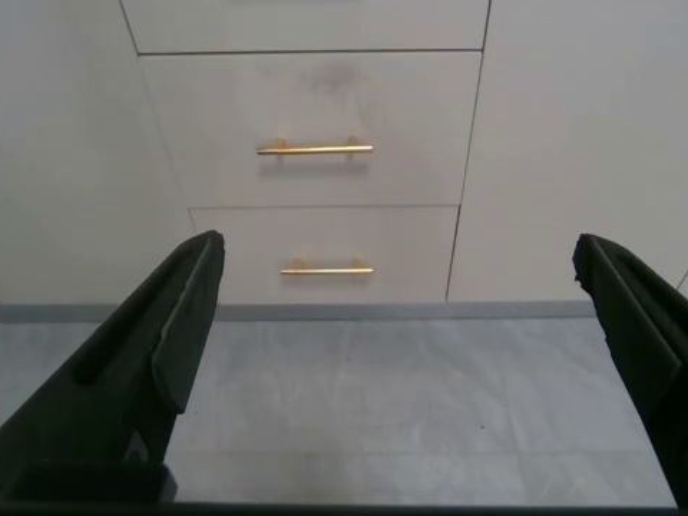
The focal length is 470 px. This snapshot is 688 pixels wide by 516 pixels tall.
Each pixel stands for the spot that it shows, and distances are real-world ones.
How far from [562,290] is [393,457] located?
447 mm

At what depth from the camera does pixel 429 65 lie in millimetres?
563

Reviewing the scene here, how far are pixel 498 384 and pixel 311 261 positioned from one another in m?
0.392

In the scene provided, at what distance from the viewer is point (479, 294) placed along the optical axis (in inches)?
34.66

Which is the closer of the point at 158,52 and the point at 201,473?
the point at 158,52

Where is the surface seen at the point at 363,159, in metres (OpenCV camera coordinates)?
(0.028, -0.139, 0.661)

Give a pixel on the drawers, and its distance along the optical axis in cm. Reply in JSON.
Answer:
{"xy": [320, 99], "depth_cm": 59.5}

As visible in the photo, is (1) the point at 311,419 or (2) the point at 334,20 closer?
(2) the point at 334,20

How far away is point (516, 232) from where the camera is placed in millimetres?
767

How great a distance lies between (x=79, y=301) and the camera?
3.003ft

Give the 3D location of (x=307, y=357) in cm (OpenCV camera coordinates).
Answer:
(-6.7, 18.4, 86.6)

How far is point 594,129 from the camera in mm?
625

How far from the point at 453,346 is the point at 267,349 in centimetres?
34.9

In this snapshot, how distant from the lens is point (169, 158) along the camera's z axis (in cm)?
66.2

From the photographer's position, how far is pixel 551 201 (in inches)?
28.23

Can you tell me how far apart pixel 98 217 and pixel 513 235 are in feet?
2.200

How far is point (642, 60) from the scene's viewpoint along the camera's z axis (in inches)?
21.79
